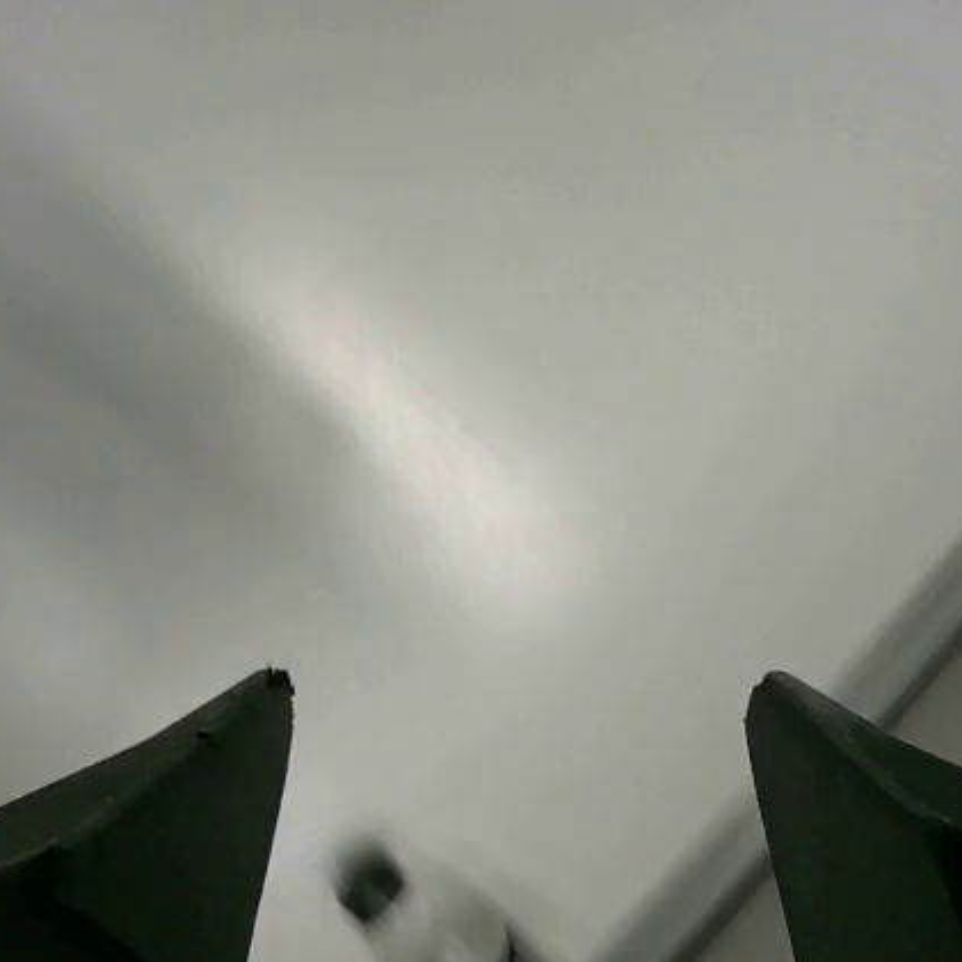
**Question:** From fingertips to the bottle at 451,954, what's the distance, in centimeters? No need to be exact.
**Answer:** Looks like 30 cm.

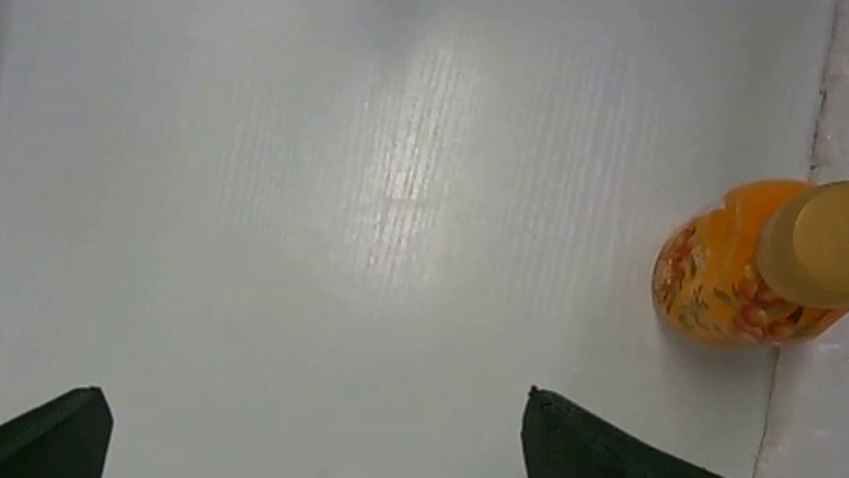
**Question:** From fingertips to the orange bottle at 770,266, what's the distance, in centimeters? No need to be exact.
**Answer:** Looks like 18 cm.

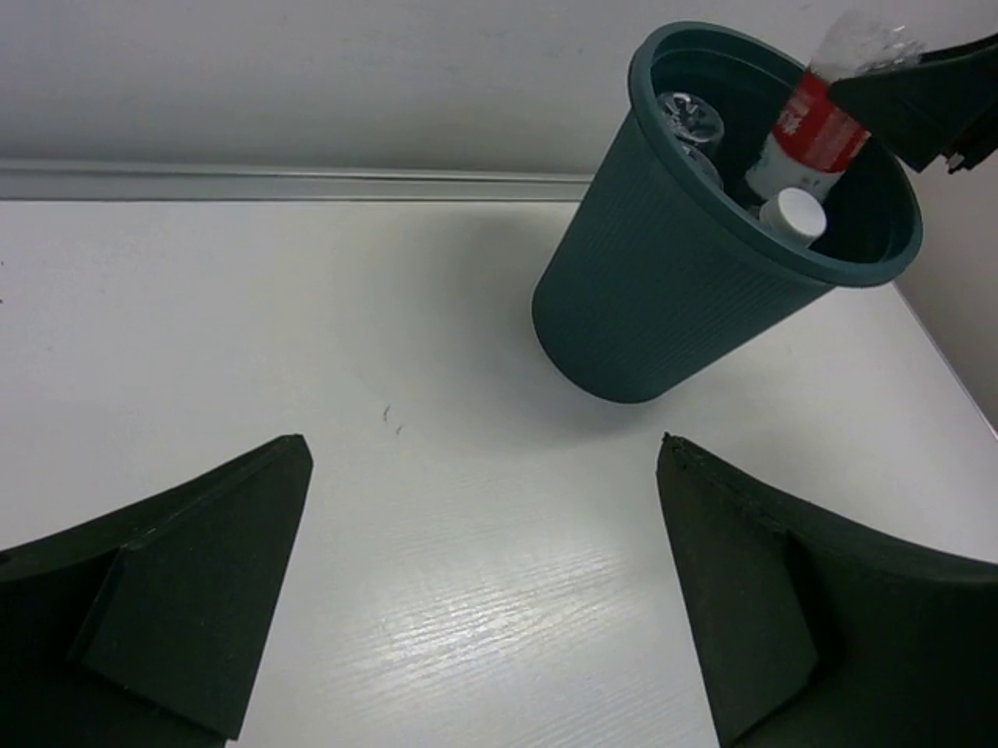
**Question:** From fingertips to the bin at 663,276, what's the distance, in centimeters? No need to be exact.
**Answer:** Looks like 30 cm.

